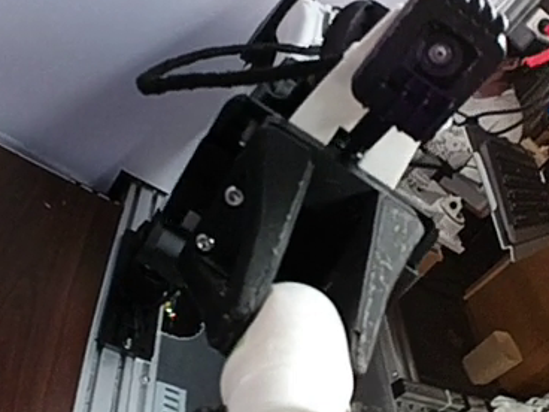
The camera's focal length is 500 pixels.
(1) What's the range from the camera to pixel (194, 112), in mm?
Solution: About 710mm.
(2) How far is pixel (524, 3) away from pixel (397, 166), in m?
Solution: roughly 0.564m
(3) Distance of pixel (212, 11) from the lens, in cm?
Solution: 62.0cm, roughly.
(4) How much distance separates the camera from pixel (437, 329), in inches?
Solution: It's 101.0in away.
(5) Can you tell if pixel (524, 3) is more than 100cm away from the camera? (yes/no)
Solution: No
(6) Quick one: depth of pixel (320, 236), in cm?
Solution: Around 18.9cm.
